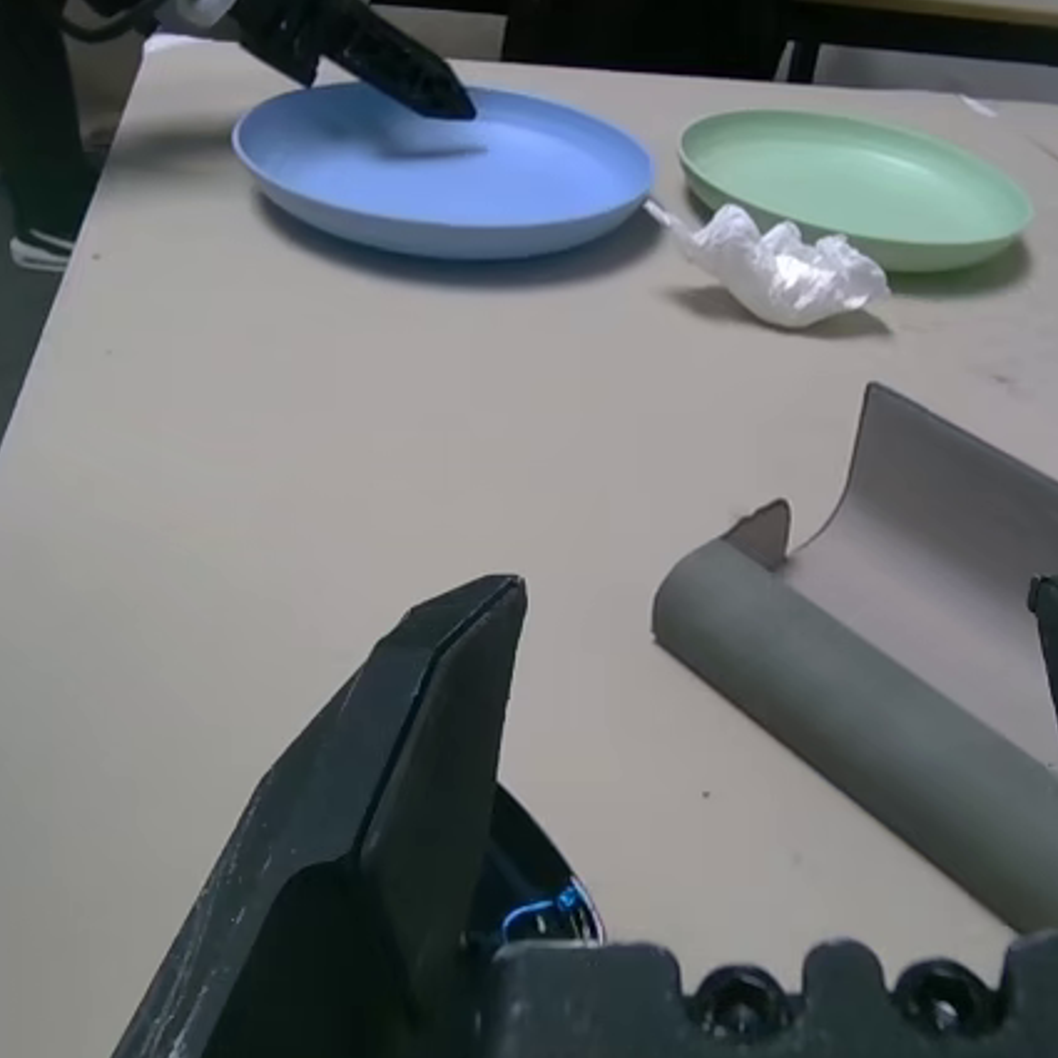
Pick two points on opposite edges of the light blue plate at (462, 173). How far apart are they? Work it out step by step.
Actual span ≈ 18.6 cm
Opposite edges: (248, 166), (651, 181)
Span in the image = √((651 - 248)² + (181 - 166)²) = 403 px
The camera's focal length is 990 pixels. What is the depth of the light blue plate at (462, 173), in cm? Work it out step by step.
Depth = focal length · actual span / span in the image = 990 · 18.6 / 403 = 45.7 cm
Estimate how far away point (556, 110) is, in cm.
54.1
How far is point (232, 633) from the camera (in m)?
0.243
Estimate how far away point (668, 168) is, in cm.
56.5
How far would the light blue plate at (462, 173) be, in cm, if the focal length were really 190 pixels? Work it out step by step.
Depth = focal length · actual span / span in the image = 190 · 18.6 / 403 = 8.8 cm
